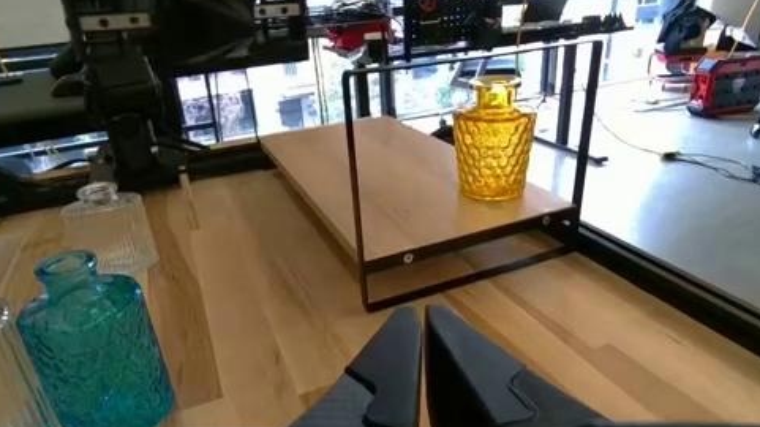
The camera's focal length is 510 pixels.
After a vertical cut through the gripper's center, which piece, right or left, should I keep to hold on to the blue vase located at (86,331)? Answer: left
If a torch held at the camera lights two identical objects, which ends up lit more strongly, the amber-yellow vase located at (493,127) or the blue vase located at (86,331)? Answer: the blue vase
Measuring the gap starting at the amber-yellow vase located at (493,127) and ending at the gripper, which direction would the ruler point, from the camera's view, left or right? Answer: left
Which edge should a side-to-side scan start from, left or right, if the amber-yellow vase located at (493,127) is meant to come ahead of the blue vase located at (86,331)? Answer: right
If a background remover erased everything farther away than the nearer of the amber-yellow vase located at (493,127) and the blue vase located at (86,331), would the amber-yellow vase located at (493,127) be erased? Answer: yes
